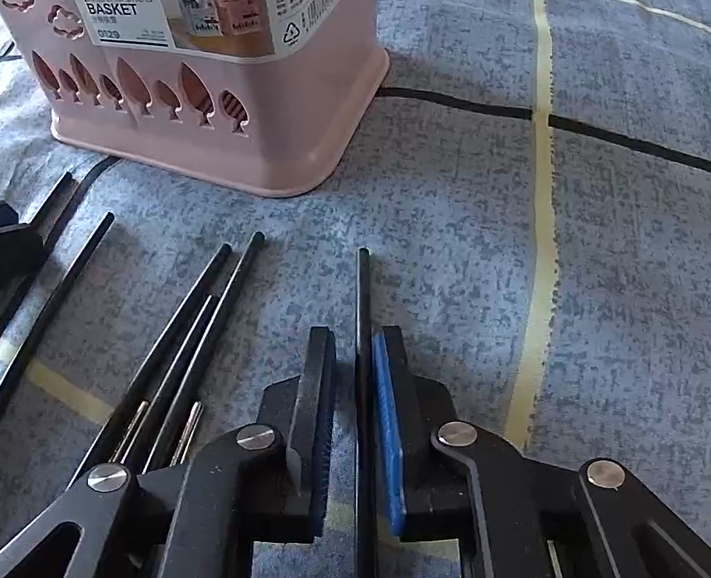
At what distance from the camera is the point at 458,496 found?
0.232ft

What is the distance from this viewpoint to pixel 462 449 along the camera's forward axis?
0.076m

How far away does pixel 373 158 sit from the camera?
0.164 m

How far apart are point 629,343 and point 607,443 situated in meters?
0.031

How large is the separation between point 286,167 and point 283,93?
0.029 m

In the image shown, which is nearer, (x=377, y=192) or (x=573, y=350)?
(x=573, y=350)

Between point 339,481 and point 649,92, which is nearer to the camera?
point 339,481

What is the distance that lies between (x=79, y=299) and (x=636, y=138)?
8.53 inches

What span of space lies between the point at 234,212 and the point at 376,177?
1.95 inches

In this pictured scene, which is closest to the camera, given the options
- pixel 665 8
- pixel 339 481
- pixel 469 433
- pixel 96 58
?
pixel 469 433

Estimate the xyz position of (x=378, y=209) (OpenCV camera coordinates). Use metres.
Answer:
(0.007, -0.025, 0.152)

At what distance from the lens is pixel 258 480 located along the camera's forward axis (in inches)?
2.89

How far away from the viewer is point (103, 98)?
154mm

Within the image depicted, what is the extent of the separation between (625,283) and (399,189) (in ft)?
0.263

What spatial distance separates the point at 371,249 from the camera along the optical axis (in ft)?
0.474

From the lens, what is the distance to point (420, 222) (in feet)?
0.487

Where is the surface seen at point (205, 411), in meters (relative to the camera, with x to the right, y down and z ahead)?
(-0.040, 0.034, 0.123)

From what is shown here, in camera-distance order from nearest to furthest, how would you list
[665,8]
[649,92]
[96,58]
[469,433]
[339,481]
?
[469,433] → [339,481] → [96,58] → [649,92] → [665,8]

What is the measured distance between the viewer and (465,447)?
0.252 feet

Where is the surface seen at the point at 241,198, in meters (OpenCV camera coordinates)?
(-0.039, -0.030, 0.157)

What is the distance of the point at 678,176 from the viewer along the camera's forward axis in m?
0.153

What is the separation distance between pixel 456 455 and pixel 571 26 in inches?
9.01

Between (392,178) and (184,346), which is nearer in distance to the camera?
(184,346)
